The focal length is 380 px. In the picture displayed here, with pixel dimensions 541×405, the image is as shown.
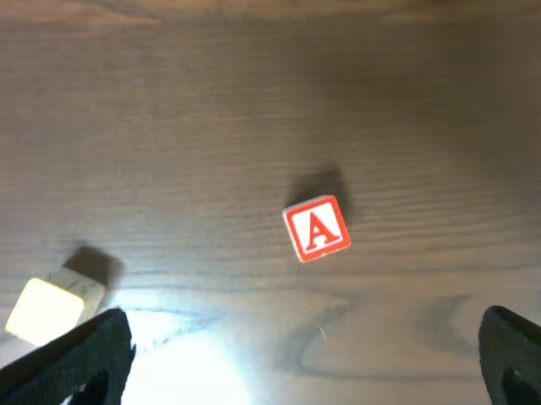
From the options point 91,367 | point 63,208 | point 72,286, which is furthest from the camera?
point 63,208

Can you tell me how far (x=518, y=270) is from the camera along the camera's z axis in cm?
24.3

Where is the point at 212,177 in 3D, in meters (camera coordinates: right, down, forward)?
(-0.035, -0.016, 0.238)

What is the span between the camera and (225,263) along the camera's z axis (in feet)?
0.785

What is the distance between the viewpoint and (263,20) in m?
0.235

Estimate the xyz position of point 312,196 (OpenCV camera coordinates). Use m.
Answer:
(0.027, -0.004, 0.239)

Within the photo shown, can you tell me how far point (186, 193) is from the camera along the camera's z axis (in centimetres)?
23.8

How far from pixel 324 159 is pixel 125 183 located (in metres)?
0.122

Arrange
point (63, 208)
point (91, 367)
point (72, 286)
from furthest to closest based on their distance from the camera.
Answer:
point (63, 208), point (72, 286), point (91, 367)

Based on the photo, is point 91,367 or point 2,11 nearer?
point 91,367

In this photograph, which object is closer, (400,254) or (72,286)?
(72,286)

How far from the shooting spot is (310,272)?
240mm

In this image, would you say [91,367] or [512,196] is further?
[512,196]

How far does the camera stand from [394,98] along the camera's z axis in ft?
0.782

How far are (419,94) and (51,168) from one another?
231 millimetres

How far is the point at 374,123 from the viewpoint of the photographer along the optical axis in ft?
0.782

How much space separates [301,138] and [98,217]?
0.432 ft

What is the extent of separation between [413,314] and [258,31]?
8.08 inches

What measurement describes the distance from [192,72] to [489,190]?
20.4cm

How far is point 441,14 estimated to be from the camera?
23.7 cm

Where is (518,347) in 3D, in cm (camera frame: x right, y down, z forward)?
(4.9, 2.9, 7.1)

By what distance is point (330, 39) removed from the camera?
0.237 metres

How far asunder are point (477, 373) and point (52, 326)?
259 millimetres
